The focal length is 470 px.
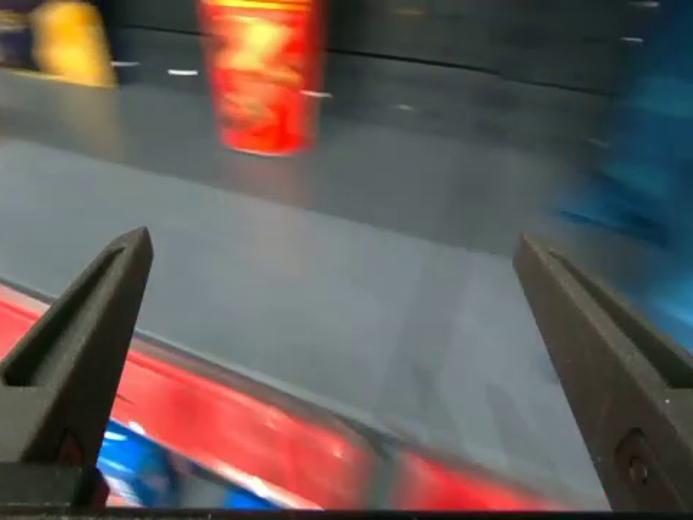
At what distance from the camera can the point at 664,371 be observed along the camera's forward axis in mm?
88

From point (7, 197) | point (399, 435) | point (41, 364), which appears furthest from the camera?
point (7, 197)

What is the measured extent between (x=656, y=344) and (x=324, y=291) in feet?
0.770

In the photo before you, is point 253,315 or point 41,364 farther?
point 253,315

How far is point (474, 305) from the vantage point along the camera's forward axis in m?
0.320

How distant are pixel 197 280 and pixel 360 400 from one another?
131 mm

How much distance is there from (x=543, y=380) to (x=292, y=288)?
6.28 inches

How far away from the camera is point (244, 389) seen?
245 millimetres

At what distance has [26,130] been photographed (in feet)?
1.333

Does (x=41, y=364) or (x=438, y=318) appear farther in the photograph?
(x=438, y=318)

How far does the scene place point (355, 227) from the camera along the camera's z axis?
1.183 feet

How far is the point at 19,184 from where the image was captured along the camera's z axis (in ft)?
1.133

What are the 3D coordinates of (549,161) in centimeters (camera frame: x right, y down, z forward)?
(17.7, -8.7, 43.1)

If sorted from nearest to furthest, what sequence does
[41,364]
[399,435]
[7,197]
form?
[41,364]
[399,435]
[7,197]

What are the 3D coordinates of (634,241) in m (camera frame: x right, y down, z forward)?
(0.205, -0.013, 0.355)

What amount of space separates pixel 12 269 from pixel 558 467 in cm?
33.5

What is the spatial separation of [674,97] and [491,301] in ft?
0.529

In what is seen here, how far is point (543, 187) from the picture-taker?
406 mm

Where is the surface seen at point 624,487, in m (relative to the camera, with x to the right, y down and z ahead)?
(0.048, 0.040, 0.086)

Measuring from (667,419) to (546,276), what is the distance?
0.043m

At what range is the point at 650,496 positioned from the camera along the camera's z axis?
0.262 ft

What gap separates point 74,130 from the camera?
41.2cm

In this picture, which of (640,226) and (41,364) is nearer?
(41,364)
